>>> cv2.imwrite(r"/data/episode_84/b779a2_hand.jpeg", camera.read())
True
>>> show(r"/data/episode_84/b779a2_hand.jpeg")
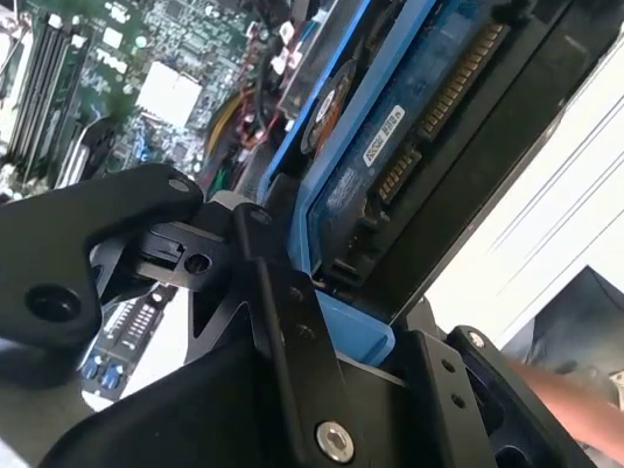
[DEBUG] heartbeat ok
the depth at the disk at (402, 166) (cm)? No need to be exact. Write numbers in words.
ten centimetres
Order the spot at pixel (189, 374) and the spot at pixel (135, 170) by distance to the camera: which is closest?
the spot at pixel (189, 374)
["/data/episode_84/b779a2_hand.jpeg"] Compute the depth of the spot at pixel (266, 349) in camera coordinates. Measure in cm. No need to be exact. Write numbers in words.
eight centimetres
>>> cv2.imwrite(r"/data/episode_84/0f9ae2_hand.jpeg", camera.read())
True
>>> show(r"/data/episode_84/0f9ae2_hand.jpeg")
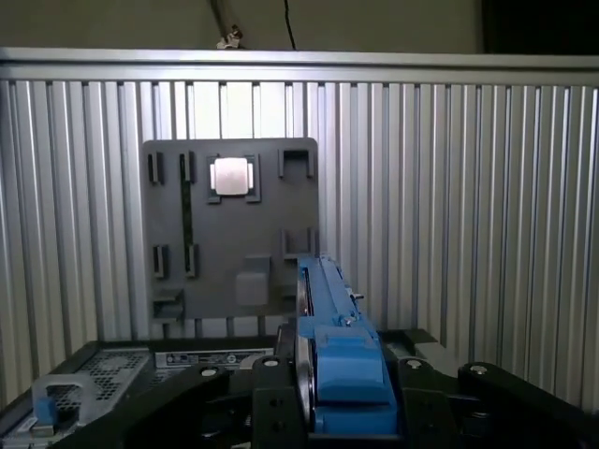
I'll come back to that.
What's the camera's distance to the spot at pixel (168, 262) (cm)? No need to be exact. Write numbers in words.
forty-four centimetres
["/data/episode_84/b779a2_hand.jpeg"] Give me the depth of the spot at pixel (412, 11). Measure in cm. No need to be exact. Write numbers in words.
twelve centimetres
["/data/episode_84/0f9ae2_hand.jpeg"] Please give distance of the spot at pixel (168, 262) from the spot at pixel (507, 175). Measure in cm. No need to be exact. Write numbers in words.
forty-four centimetres
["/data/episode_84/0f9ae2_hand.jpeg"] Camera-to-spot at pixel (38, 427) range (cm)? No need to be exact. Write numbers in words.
twenty-nine centimetres
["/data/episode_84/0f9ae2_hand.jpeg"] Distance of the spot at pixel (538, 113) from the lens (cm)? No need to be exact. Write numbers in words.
forty-seven centimetres
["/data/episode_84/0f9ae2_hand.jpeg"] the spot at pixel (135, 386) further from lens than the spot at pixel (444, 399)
yes
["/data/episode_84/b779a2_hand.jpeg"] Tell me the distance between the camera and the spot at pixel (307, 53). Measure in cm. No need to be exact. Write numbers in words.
thirty-one centimetres
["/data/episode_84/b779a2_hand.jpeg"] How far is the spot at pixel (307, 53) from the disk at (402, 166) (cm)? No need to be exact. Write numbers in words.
twenty-three centimetres
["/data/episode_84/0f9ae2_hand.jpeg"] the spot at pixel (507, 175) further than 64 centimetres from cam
no
